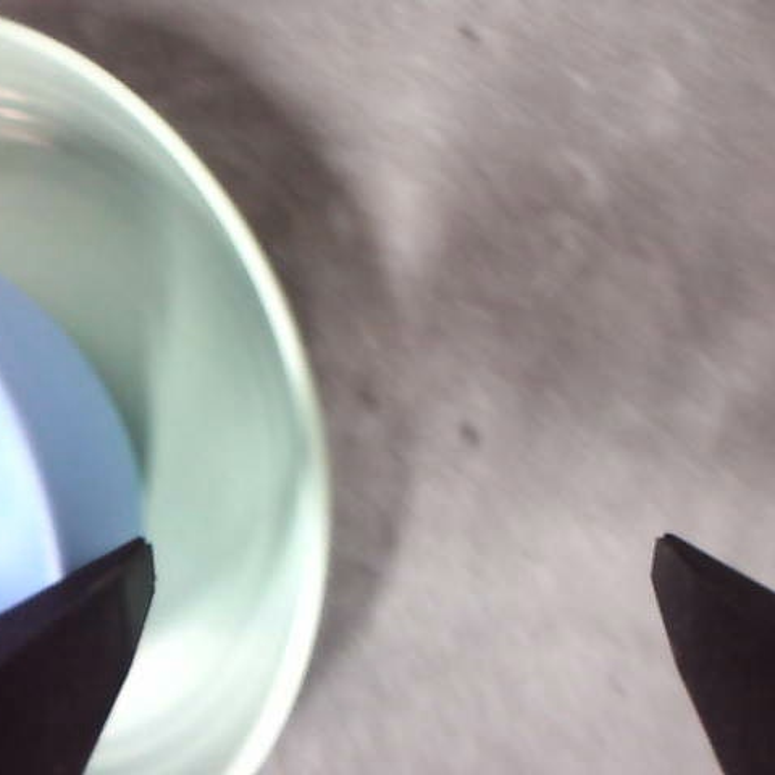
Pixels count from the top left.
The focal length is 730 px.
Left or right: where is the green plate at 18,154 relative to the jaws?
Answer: Left
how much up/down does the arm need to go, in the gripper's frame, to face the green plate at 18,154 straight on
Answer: Up 6.0 cm
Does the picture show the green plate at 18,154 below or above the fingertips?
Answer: Above
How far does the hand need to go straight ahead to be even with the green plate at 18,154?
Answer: Approx. 8.2 cm
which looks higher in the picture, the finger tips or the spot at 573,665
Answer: The finger tips
